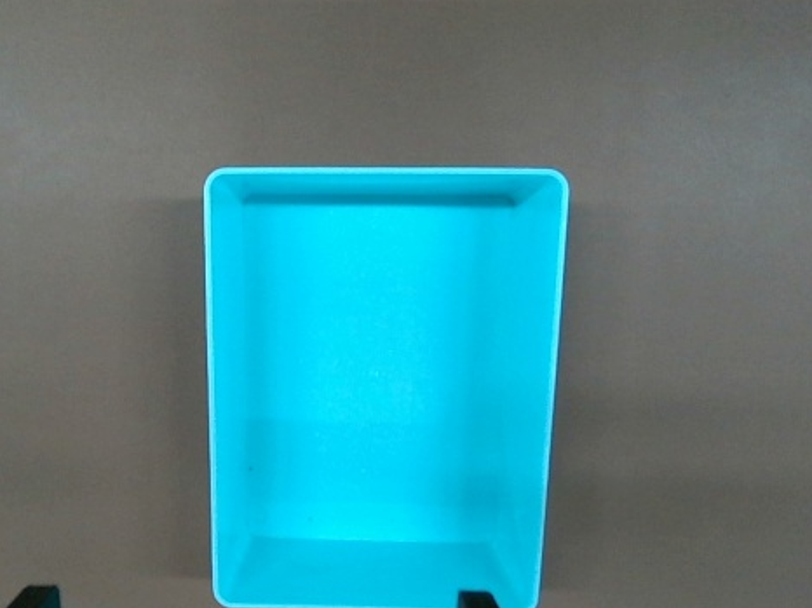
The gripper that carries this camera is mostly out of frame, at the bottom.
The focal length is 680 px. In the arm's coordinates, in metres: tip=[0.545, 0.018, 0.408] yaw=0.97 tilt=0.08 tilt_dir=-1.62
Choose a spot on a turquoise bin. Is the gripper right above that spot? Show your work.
Turquoise bin: at (384, 300)
Spot straight below the gripper: (323, 355)
Gap right in the picture ≈ 0.050 m
Gap up in the picture ≈ 0.045 m
Picture right, in the arm's axes = (cos(yaw), sin(yaw)) = (cos(0.97), sin(0.97)) = (0.565, 0.825)
Picture up, in the arm's axes = (-sin(yaw), cos(yaw)) = (-0.825, 0.565)
Move = gap right · picture right + gap up · picture up = 0.050 · (0.565, 0.825) + 0.045 · (-0.825, 0.565) = (-0.009, 0.067) m
New position = tip + move = (0.545, 0.018) + (-0.009, 0.067) = (0.536, 0.085) m
Distance to move = √((-0.009)² + 0.067²) = 0.068 m
Lined up (within 0.02 m)? 0.068 ≥ 0.02, so no
